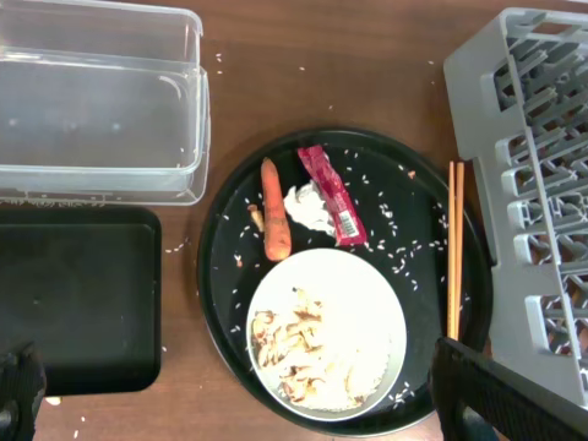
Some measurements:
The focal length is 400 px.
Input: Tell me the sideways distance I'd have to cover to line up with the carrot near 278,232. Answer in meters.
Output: 0.04m right
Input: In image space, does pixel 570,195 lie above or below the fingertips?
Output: above
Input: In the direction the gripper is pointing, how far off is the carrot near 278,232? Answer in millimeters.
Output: 332mm
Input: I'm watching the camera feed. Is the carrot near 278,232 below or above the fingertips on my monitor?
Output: above
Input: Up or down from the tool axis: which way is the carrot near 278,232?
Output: down
